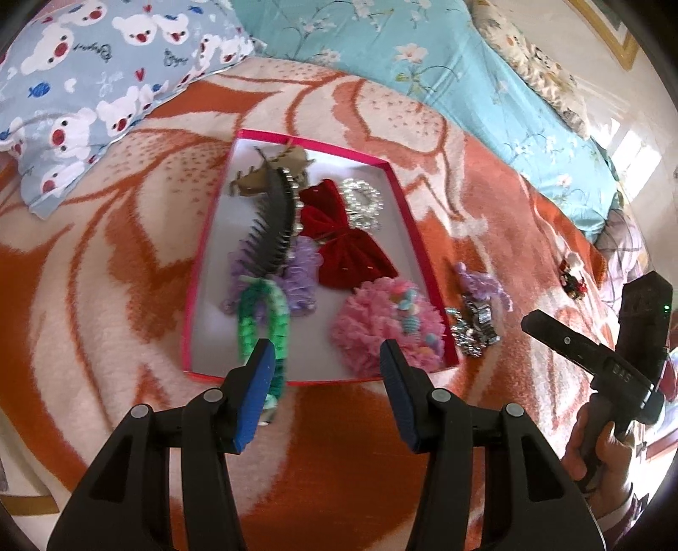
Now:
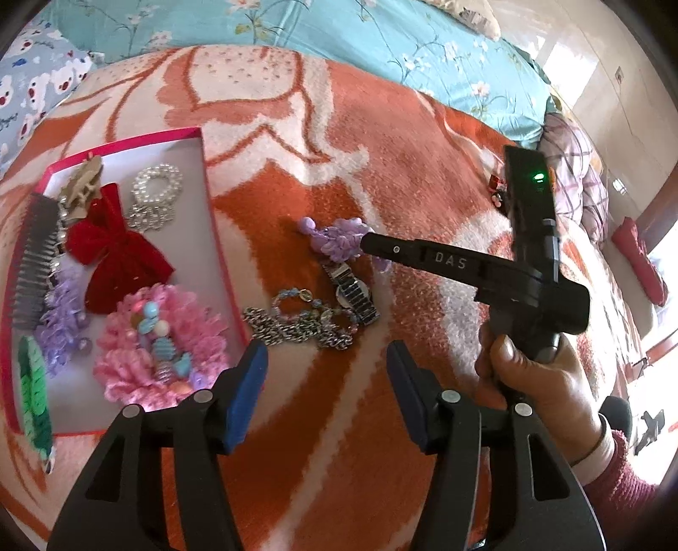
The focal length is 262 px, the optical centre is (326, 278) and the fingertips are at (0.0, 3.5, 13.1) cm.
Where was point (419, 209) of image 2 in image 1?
[518, 275]
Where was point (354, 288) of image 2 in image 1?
[486, 319]
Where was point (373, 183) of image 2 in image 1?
[491, 248]
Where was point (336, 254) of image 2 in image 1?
[477, 294]
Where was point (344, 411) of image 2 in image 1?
[473, 397]
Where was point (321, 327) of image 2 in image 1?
[466, 339]
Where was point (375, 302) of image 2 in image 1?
[496, 331]
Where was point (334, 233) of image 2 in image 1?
[476, 279]
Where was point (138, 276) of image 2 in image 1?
[372, 266]
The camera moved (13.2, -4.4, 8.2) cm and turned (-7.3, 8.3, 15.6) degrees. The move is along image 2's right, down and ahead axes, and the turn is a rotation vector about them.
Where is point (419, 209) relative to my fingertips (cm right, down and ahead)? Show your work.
Same point in image 1: (518, 275)
Lens distortion: too large to triangulate
Estimated depth ≈ 29.8 cm
Right of the camera ≈ 11.3 cm
Down from the camera ≈ -8.3 cm
Offset = (right, down, depth) − fingertips = (11.3, -8.3, 29.8) − (0.0, 3.5, 13.1) = (11.3, -11.8, 16.7) cm
If I closed now, would that point be between the fingertips? no
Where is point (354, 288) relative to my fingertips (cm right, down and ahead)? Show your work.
Same point in image 1: (486, 319)
Lens distortion: too large to triangulate
Estimated depth ≈ 21.7 cm
Right of the camera = (x − centre x) × depth ÷ focal length = (354 − 326) × 21.7 ÷ 262 = 2.3 cm
Down from the camera = (y − centre y) × depth ÷ focal length = (288 − 278) × 21.7 ÷ 262 = 0.8 cm
Offset = (right, down, depth) − fingertips = (2.3, 0.8, 21.7) − (0.0, 3.5, 13.1) = (2.3, -2.7, 8.6) cm
If I closed now, would that point be between the fingertips? no
